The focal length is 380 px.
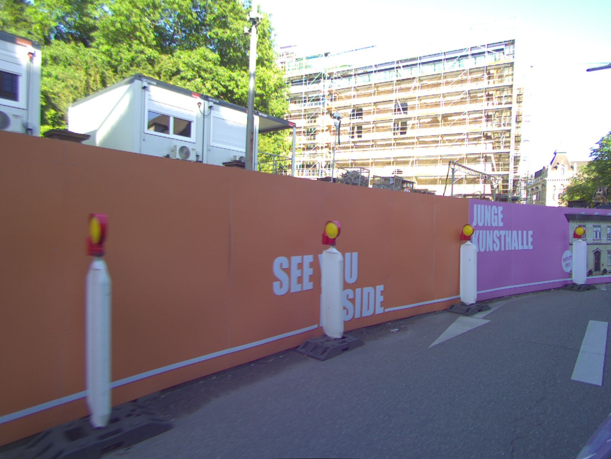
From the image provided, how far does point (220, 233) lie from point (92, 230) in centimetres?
117

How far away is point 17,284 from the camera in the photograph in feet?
8.37

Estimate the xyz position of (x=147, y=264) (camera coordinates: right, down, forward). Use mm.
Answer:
(-1326, 281, 3248)

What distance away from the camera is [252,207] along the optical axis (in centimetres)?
405

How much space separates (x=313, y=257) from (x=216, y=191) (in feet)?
5.16

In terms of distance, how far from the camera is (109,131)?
1340 cm

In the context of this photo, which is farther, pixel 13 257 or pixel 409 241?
pixel 409 241

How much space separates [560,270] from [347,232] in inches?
277

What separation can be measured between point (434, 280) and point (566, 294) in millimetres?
4184

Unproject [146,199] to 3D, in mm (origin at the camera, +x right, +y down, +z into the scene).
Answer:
(-1330, -246, 3217)

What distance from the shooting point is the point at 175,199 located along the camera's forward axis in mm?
3441

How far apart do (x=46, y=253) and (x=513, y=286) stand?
8.48 metres

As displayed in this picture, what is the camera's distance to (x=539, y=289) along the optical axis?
8.73 m

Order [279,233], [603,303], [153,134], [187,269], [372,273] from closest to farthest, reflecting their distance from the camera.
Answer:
[187,269], [279,233], [372,273], [603,303], [153,134]

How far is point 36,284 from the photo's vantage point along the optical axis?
2631 millimetres

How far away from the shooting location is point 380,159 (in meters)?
43.1

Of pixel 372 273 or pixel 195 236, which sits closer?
pixel 195 236

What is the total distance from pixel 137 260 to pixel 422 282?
4.58 metres

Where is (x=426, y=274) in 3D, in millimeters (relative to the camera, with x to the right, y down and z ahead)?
(2036, 732, 6321)

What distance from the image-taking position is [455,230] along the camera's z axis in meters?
6.80

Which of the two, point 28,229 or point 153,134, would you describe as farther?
point 153,134

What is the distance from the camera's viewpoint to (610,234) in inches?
399

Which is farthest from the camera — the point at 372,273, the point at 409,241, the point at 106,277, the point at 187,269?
the point at 409,241
